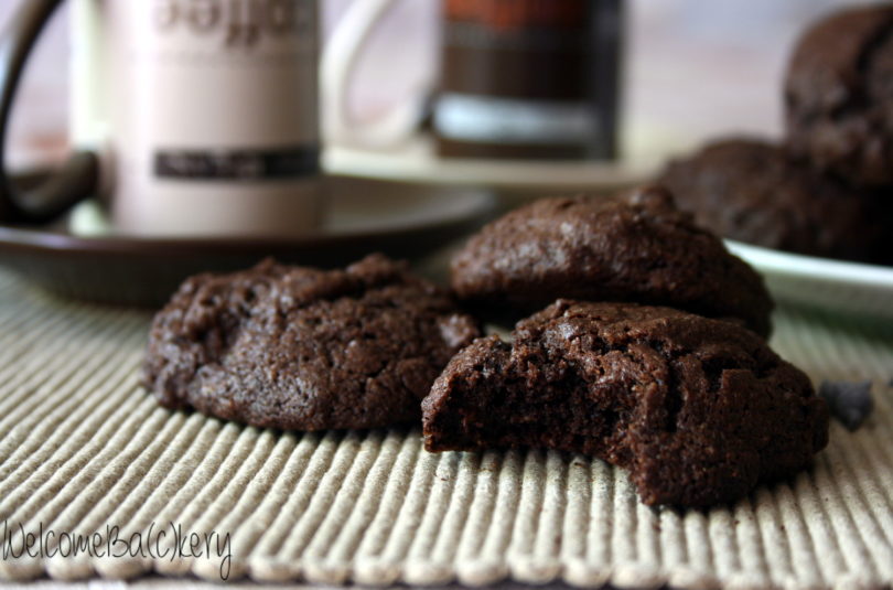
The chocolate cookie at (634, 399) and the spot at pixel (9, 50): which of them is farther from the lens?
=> Given the chocolate cookie at (634, 399) and the spot at pixel (9, 50), the farther one from the lens is the spot at pixel (9, 50).
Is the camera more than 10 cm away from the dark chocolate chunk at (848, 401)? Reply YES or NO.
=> YES
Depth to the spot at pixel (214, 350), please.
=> The depth of the spot at pixel (214, 350) is 28.8 cm.
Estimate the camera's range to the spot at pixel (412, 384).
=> The camera sees the spot at pixel (412, 384) at a depth of 27.6 cm.
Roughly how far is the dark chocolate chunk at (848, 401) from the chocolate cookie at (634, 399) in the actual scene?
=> The straight-line distance between the dark chocolate chunk at (848, 401) and the chocolate cookie at (634, 399) is 5.3 cm.
